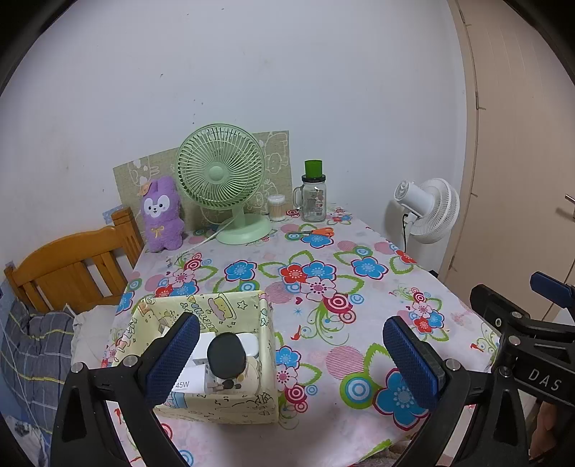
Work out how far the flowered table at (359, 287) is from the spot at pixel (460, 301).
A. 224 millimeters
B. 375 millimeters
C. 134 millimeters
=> A. 224 millimeters
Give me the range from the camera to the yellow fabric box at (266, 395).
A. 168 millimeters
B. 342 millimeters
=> A. 168 millimeters
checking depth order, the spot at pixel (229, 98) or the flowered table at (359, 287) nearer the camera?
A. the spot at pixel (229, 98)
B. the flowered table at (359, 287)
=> B. the flowered table at (359, 287)
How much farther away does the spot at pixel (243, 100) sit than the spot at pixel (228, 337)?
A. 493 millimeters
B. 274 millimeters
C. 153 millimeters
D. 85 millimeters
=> B. 274 millimeters
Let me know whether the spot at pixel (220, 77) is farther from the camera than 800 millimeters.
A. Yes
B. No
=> B. No
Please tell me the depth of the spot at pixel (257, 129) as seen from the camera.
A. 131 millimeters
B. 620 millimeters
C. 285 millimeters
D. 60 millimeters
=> B. 620 millimeters
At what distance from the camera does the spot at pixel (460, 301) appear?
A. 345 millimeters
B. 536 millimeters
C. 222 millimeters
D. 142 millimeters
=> A. 345 millimeters
